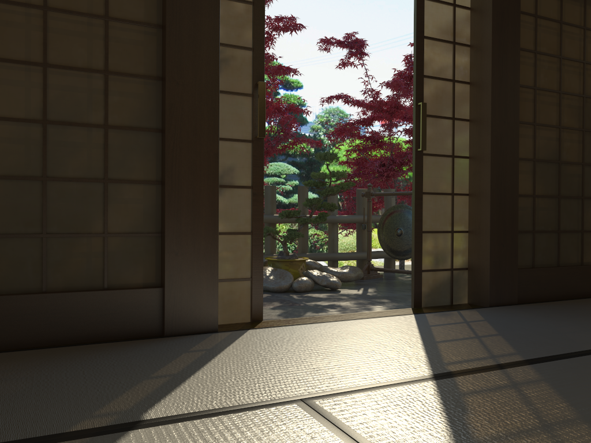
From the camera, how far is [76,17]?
90.7 inches

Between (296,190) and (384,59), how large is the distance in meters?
3.06

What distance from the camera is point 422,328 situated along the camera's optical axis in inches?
102

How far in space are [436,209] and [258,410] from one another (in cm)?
221

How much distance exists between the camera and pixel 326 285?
4616 millimetres

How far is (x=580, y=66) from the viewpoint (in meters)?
3.76

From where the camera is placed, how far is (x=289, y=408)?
4.90 ft

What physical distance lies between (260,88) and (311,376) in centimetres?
159

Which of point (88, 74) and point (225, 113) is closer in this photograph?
point (88, 74)

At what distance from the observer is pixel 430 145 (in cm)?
331

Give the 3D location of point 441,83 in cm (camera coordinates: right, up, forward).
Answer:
(96, 90, 335)

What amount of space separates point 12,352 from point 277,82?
4.77 m

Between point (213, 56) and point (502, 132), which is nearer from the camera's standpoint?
point (213, 56)

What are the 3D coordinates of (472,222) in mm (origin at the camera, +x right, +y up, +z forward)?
(1178, -6, 3398)

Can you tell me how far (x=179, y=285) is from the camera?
2.42 metres

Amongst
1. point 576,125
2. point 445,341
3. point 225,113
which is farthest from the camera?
point 576,125

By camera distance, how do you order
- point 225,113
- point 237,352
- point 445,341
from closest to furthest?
1. point 237,352
2. point 445,341
3. point 225,113

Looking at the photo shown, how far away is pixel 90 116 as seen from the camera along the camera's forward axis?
91.9 inches

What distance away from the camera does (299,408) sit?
1.49 metres

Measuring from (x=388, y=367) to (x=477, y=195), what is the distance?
1823mm

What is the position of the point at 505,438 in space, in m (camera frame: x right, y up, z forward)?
(0.53, -0.55, 1.30)

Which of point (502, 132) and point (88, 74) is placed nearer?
point (88, 74)

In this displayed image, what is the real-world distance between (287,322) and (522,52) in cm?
244
